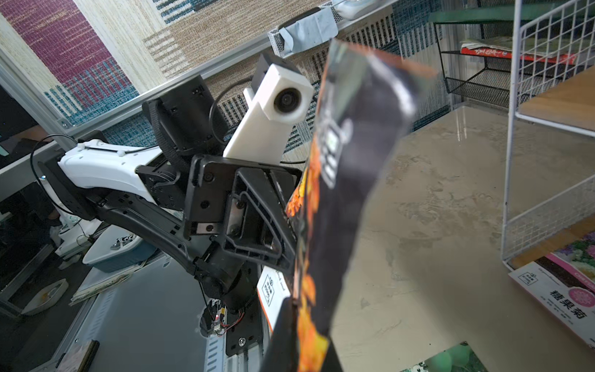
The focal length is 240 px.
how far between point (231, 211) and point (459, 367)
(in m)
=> 0.346 metres
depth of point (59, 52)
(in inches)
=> 20.7 inches
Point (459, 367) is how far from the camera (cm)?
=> 31.6 centimetres
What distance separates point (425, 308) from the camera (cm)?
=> 37.9 centimetres
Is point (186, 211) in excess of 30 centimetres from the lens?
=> no
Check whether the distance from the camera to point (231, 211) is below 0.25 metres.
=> yes
